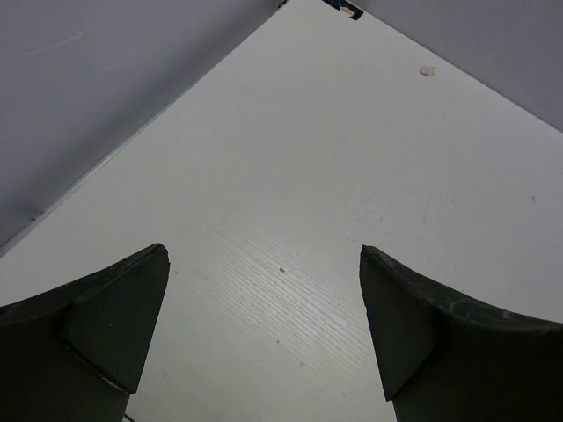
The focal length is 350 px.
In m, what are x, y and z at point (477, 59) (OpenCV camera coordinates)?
(0.340, -0.260, 0.573)

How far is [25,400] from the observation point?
69 mm

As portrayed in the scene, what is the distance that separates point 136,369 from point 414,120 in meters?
0.54

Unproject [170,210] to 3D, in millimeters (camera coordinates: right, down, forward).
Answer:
(-125, -5, 413)

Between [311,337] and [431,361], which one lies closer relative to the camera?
[431,361]

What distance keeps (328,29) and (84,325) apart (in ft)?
2.03

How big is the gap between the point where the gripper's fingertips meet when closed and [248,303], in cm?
25.2

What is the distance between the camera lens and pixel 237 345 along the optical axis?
0.37 meters

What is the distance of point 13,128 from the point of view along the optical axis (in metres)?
0.33

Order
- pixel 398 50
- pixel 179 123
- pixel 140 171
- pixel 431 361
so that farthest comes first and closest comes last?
pixel 398 50, pixel 179 123, pixel 140 171, pixel 431 361

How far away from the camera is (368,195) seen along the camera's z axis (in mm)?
468

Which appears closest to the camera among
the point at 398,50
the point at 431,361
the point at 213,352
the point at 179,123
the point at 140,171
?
the point at 431,361

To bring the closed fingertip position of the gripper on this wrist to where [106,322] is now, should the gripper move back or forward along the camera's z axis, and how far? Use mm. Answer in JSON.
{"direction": "back", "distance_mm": 53}

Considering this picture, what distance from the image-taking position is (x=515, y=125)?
571 millimetres

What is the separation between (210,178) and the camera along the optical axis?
438 mm

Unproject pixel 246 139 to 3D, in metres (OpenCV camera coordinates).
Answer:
(-0.038, -0.102, 0.471)

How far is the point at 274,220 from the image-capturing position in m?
0.43

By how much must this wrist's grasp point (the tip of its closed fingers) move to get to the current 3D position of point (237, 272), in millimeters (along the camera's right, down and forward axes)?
(-38, 51, 248)

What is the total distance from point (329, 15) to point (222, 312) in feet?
1.73

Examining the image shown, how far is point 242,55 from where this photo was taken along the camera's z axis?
0.53 metres

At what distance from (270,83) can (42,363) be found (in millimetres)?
501

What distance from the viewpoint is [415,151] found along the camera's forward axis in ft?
1.68

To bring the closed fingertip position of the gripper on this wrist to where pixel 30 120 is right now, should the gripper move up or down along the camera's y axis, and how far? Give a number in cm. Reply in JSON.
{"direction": "up", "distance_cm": 11.1}

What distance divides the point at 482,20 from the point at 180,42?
0.46 m

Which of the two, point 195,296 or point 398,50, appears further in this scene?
point 398,50

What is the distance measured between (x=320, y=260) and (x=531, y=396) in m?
0.37

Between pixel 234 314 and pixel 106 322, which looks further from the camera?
pixel 234 314
